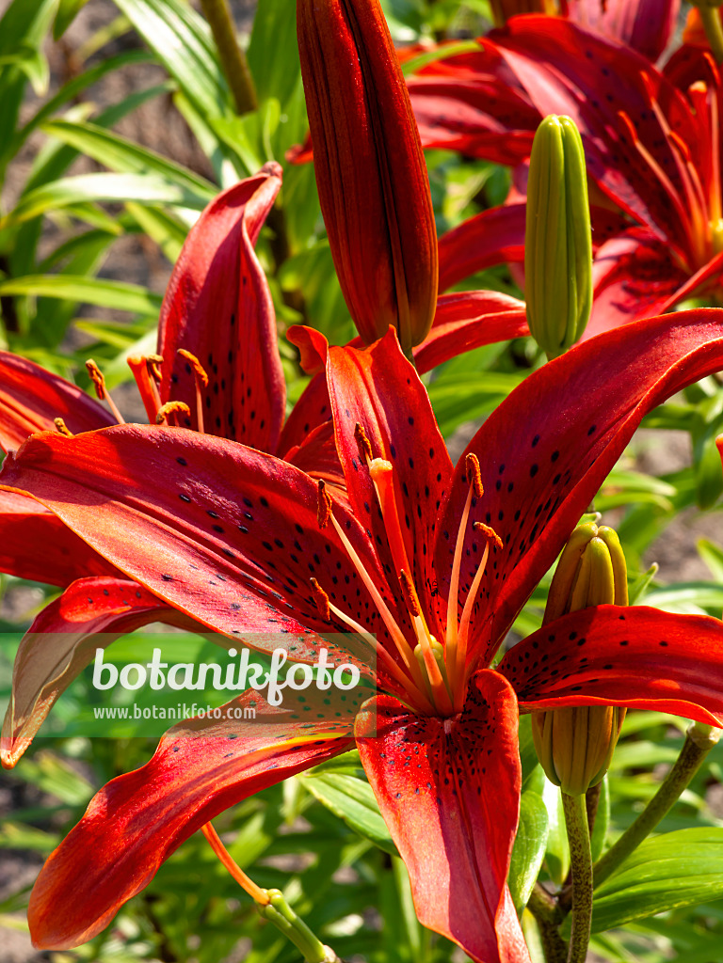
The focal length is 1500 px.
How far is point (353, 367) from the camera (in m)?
0.343
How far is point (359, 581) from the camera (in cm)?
34.4
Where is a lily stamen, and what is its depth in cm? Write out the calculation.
Pixel: (457, 563)
Edges: (452, 685), (473, 455)
Span in pixels = √((473 − 452)² + (685 − 455)²) = 231 px
Actual span ≈ 5.1 cm
Depth = focal length × actual span / span in pixels = 1500 × 5.1 / 231 = 33.1 cm
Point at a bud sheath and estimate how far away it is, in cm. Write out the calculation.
Pixel: (583, 726)
Edges: (570, 794), (592, 524)
Span in pixels = √((592 − 570)² + (794 − 524)²) = 271 px
Actual span ≈ 5.7 cm
Depth = focal length × actual span / span in pixels = 1500 × 5.7 / 271 = 31.5 cm
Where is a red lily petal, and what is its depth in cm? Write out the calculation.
Pixel: (164, 813)
Edges: (28, 920), (334, 723)
Span in pixels = √((334 − 28)² + (920 − 723)²) = 364 px
Actual span ≈ 7.3 cm
Depth = focal length × actual span / span in pixels = 1500 × 7.3 / 364 = 30.1 cm
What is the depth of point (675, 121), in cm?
48.3
